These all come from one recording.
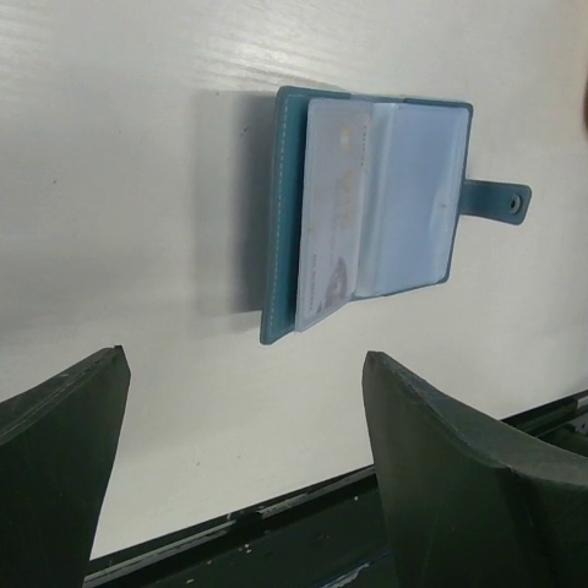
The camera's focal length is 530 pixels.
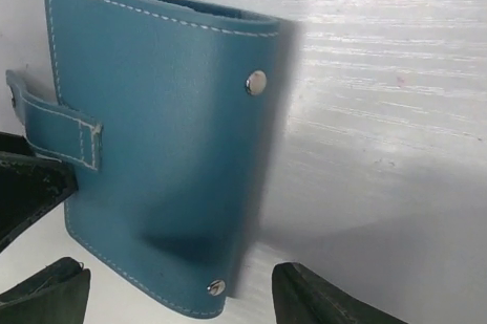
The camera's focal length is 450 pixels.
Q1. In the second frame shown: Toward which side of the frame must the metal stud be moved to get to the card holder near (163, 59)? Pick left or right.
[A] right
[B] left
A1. B

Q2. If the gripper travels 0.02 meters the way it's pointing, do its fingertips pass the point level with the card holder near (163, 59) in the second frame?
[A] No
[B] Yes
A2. A

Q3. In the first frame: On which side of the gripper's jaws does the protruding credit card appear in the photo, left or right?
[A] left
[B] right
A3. B

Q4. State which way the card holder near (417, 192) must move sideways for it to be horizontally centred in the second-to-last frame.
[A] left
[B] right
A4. A

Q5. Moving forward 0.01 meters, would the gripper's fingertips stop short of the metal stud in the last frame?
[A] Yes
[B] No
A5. A

